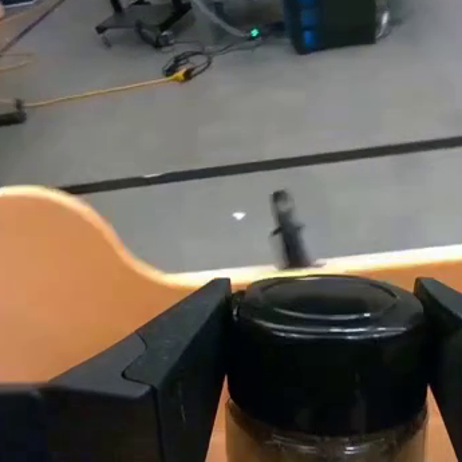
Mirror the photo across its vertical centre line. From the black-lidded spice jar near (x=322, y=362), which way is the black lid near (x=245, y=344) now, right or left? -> Right
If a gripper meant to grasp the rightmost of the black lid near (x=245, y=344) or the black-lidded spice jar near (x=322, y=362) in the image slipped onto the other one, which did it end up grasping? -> The black lid
